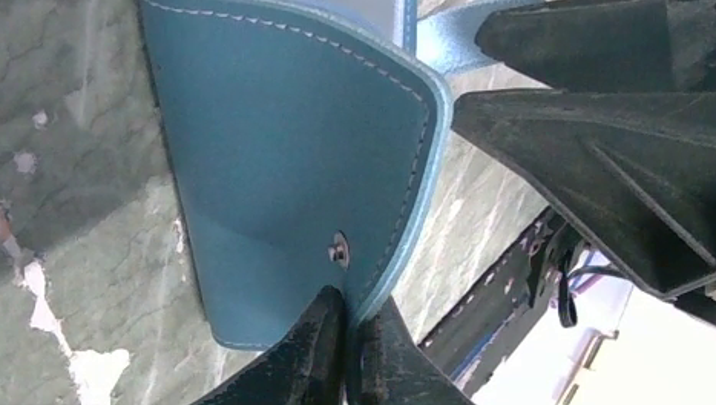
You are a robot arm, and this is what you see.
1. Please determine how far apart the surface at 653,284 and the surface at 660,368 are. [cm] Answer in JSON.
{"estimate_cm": 94.7}
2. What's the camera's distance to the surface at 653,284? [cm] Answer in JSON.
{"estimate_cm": 18.1}
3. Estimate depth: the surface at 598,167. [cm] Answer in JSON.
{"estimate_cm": 17.1}
